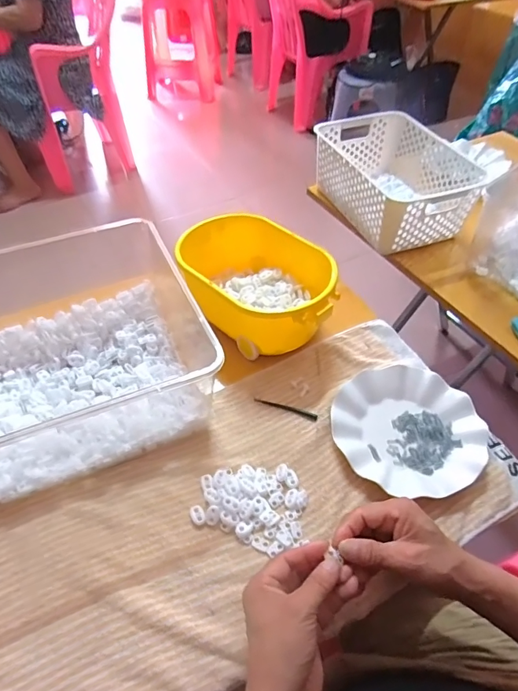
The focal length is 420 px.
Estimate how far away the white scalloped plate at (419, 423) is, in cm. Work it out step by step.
Edge pixels: (331, 433), (489, 433)
Actual size ≈ 19.8 cm
Size in pixels = 489 - 331 = 158 px
Depth = focal length × actual size / size in pixels = 420 × 19.8 / 158 = 52.6 cm
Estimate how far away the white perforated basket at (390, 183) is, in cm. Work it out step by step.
Edge pixels: (316, 183), (487, 184)
Actual size ≈ 32.9 cm
Size in pixels = √((487 - 316)² + (184 - 183)²) = 171 px
Depth = focal length × actual size / size in pixels = 420 × 32.9 / 171 = 80.8 cm
